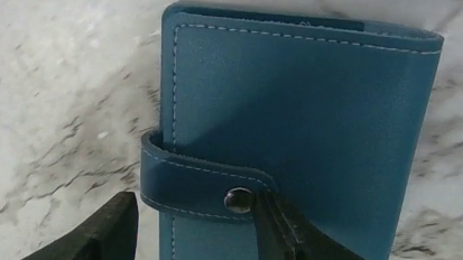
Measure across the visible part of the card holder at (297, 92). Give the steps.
True size ≈ 8.0 cm
Edge pixels: (142, 140), (406, 184)
Size in the image = √((406 − 142)² + (184 − 140)²) = 268 px
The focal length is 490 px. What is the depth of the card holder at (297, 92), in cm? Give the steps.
Distance = focal length × true size ÷ size in the image = 490 × 8.0 ÷ 268 = 14.6 cm
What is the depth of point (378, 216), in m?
0.144
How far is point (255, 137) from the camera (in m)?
0.142
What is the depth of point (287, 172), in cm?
14.5
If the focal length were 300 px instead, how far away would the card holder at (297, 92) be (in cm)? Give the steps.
Distance = focal length × true size ÷ size in the image = 300 × 8.0 ÷ 268 = 9.0 cm
